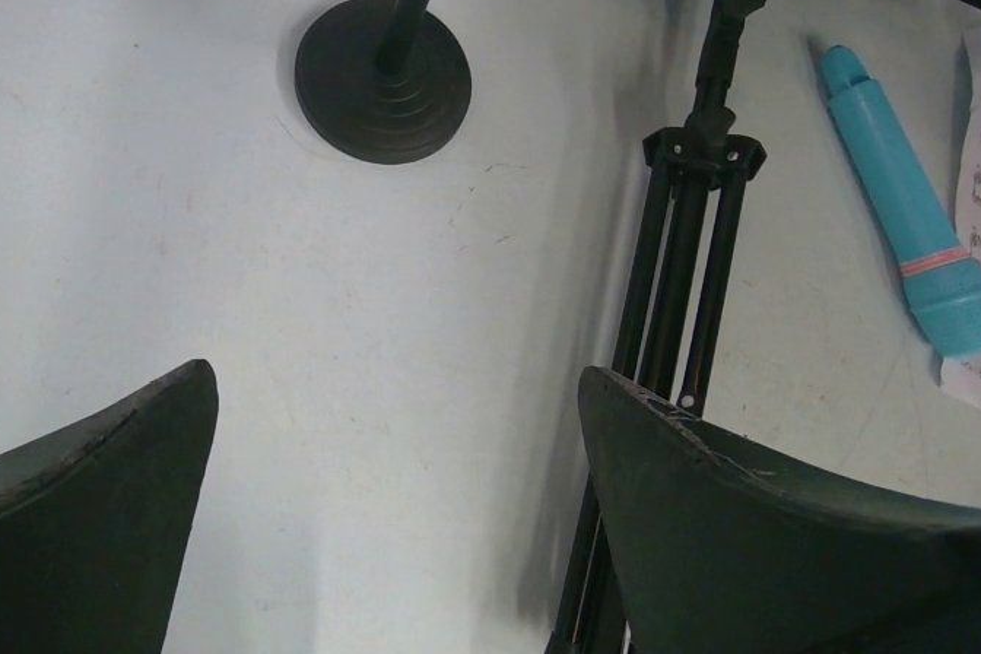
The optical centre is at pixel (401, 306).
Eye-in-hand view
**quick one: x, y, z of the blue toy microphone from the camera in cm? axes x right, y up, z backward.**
(36.1, 0.8, -40.7)

